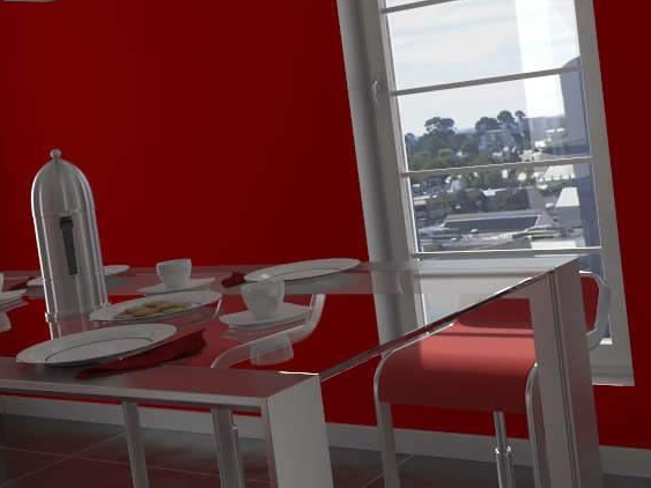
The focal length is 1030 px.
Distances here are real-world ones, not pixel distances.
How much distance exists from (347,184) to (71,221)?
2.19 metres

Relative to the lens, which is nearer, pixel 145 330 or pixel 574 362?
pixel 145 330

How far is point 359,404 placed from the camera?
4.03m

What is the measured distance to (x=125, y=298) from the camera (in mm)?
1920

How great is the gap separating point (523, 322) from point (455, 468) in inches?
54.8

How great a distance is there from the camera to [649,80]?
10.2 feet

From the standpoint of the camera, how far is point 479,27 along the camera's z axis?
356cm

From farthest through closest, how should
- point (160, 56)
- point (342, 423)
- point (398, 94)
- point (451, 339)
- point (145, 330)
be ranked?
point (160, 56) → point (342, 423) → point (398, 94) → point (451, 339) → point (145, 330)

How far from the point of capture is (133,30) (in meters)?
4.44

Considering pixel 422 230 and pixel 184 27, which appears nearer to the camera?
pixel 422 230

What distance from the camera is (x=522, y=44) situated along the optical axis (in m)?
3.47

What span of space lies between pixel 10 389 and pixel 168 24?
3127mm

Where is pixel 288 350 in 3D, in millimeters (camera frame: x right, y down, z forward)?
(-45, 132, 1292)

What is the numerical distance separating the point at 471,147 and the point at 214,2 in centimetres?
124

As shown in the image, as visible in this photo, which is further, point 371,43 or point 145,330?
point 371,43

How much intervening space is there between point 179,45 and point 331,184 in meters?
0.94

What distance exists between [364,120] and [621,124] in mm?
1061

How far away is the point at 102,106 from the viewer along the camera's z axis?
4.64m

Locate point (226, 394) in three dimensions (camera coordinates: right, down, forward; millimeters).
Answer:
(-105, 161, 1122)

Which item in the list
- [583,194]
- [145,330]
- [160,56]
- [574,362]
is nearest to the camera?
[145,330]

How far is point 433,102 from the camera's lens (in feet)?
12.2

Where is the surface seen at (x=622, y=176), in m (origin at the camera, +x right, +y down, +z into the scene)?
(0.95, -0.21, 3.21)

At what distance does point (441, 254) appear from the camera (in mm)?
3819
